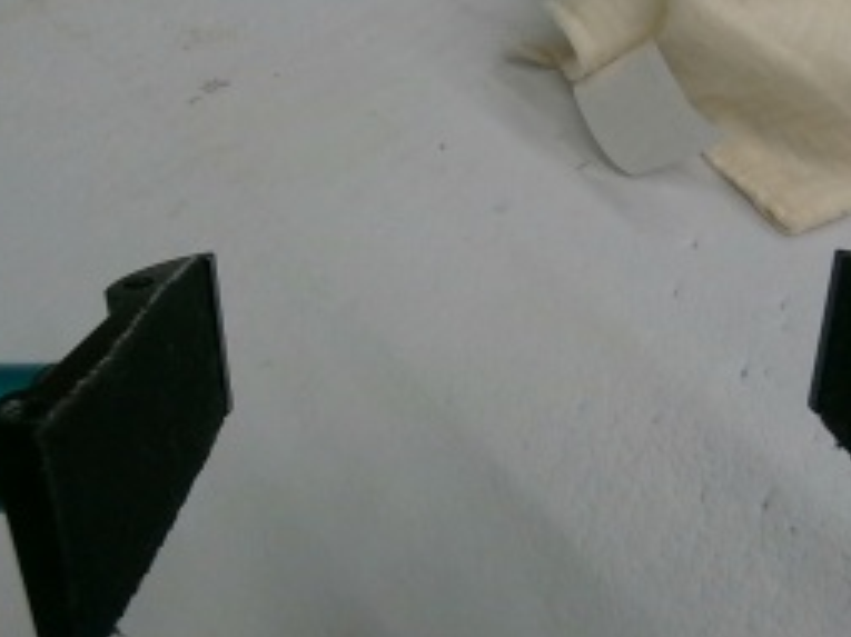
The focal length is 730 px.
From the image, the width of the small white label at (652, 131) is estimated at 28 mm.
